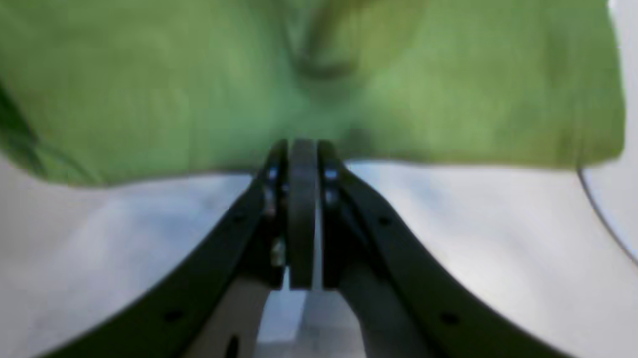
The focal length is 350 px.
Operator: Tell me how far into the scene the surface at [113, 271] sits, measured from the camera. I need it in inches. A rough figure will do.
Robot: approx. 8 inches
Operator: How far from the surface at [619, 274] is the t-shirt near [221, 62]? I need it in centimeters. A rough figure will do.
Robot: approx. 21 centimeters
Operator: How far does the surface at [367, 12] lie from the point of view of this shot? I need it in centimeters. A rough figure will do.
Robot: approx. 17 centimeters
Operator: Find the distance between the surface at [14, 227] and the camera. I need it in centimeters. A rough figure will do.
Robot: approx. 21 centimeters
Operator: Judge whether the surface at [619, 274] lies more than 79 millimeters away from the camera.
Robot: yes
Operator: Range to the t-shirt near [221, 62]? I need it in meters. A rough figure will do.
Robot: approx. 0.18 meters
